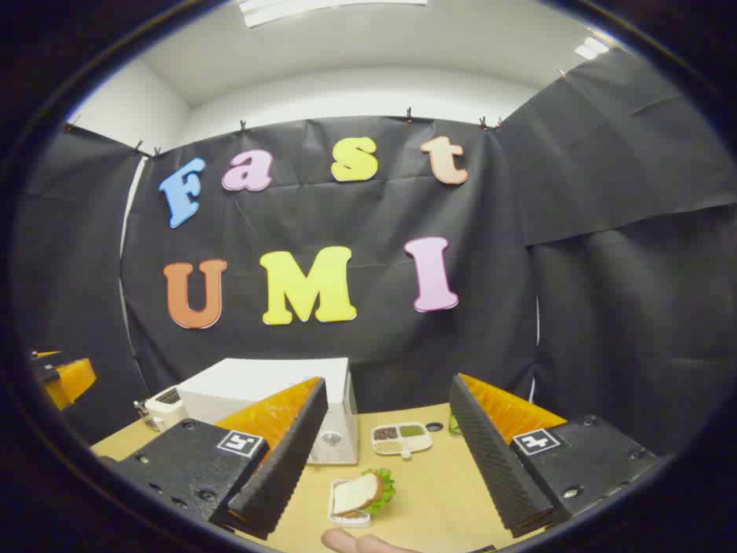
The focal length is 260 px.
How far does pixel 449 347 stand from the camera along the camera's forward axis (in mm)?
869

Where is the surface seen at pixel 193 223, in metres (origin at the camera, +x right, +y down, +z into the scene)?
(-0.751, -0.260, 0.856)

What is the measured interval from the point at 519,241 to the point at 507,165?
420 millimetres

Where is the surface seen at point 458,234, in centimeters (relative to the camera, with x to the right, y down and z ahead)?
(33.9, -18.1, 89.7)

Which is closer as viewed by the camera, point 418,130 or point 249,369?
point 249,369

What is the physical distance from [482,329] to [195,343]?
1147 millimetres

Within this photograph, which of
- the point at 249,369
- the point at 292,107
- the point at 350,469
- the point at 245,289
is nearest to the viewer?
the point at 350,469

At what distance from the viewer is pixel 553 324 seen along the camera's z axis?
0.74 m

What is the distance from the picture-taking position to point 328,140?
0.95m

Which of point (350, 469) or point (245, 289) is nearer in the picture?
point (350, 469)

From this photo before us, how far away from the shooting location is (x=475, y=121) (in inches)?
39.31

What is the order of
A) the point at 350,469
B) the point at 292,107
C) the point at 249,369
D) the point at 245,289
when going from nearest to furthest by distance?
1. the point at 350,469
2. the point at 249,369
3. the point at 245,289
4. the point at 292,107

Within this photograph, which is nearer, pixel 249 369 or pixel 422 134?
pixel 249 369

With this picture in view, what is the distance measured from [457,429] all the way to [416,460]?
147 millimetres

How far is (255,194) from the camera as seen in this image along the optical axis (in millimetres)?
917

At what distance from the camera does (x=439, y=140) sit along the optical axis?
95.9cm

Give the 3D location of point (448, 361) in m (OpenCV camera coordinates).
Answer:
(0.302, 0.364, 0.864)

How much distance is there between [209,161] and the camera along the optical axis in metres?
0.89

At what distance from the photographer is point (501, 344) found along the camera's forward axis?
2.798 ft

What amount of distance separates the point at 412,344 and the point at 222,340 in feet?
2.42

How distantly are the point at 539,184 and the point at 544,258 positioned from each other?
33.8 centimetres

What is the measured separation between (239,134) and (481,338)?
152.3 cm

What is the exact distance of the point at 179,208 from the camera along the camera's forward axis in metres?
0.85
